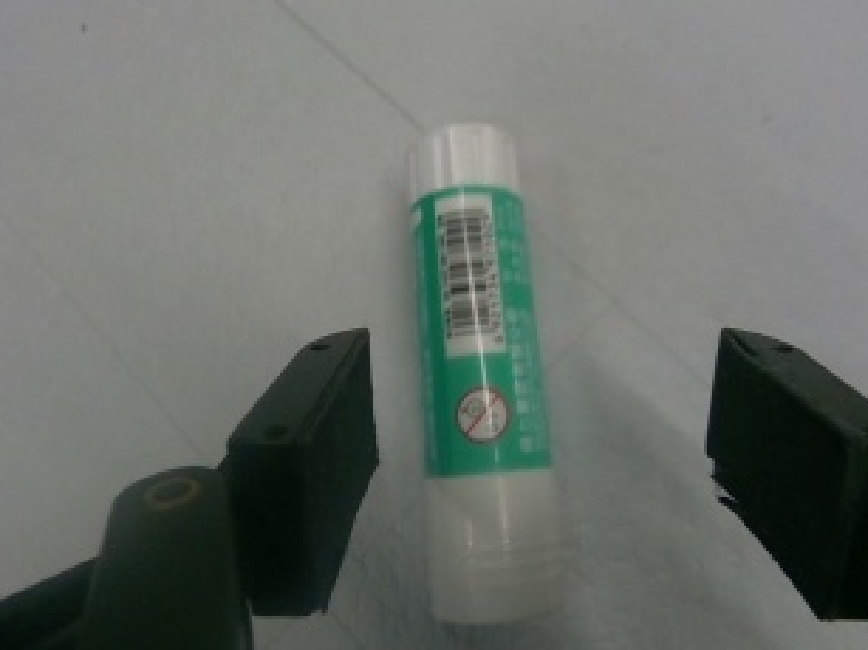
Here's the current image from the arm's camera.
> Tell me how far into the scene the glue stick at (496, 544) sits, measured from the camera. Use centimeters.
10.6
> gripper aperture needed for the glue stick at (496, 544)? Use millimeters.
22
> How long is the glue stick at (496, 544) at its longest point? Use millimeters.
93
